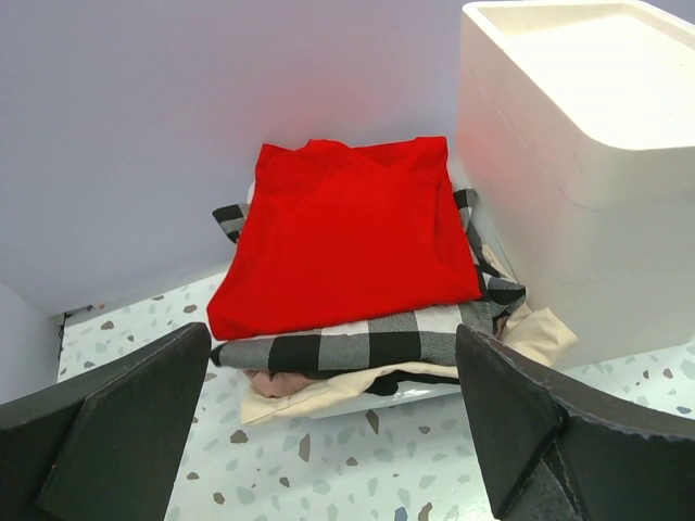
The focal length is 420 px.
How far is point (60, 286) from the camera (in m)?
0.583
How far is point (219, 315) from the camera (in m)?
0.375
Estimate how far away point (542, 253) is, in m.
0.344
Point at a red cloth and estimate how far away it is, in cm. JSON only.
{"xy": [353, 236], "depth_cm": 45.0}
